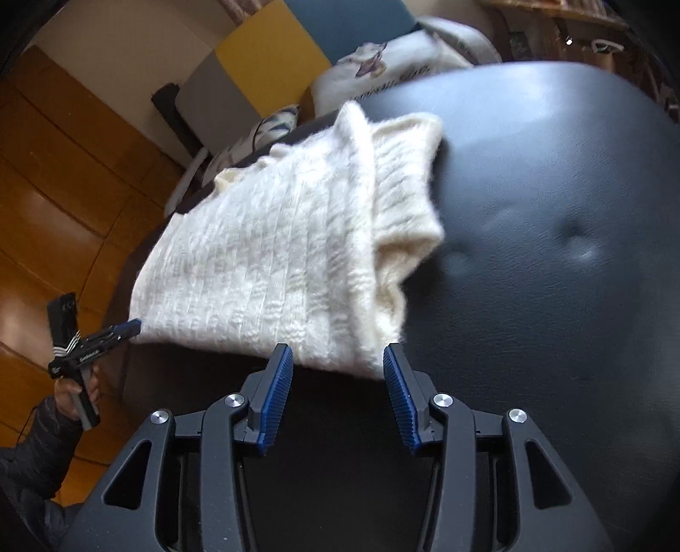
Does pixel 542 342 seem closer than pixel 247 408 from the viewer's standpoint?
No

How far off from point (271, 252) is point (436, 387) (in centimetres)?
14.2

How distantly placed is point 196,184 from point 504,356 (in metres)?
1.249

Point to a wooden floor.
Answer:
(51, 178)

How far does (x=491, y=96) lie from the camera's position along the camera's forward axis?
0.181 metres

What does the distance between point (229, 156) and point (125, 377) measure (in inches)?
32.73

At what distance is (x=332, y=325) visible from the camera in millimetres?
138

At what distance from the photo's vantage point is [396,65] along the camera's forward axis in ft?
1.772

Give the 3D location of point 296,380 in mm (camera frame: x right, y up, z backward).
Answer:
(-26, -66, -167)

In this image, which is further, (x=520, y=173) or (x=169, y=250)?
(x=169, y=250)

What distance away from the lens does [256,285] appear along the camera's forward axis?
7.09 inches

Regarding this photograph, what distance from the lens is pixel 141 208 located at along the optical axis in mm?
1208

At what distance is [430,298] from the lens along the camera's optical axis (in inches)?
5.56

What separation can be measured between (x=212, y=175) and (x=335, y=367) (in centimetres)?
102.3

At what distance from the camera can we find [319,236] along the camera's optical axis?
16.5 cm

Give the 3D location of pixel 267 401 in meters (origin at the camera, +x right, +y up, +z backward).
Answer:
(-0.023, -0.039, -0.077)

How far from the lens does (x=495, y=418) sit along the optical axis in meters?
0.066

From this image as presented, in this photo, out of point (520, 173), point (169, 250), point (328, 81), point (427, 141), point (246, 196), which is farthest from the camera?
point (328, 81)
